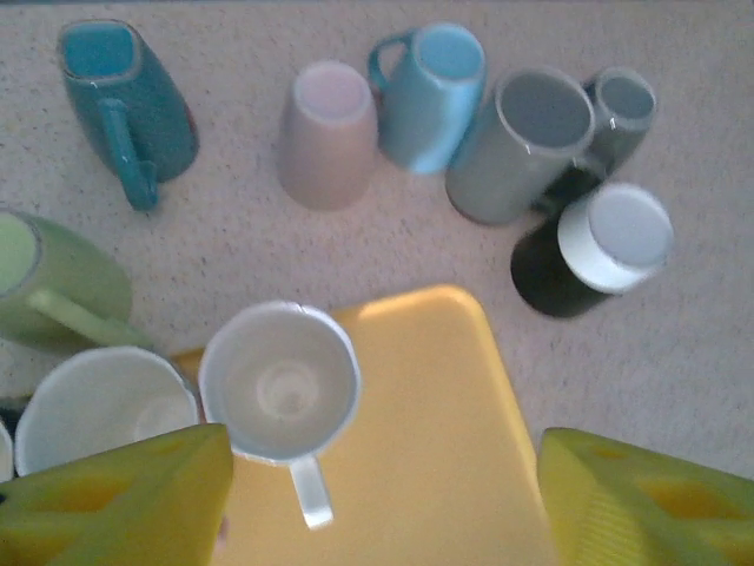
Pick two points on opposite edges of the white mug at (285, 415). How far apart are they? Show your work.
Physical span ~ 7.7 cm
Edges: (244, 457), (353, 348)
Span in pixels = sqrt((353 - 244)**2 + (457 - 348)**2) = 154 px
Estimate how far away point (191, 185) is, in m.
0.386
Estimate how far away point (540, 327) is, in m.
0.393
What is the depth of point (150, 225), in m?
0.370
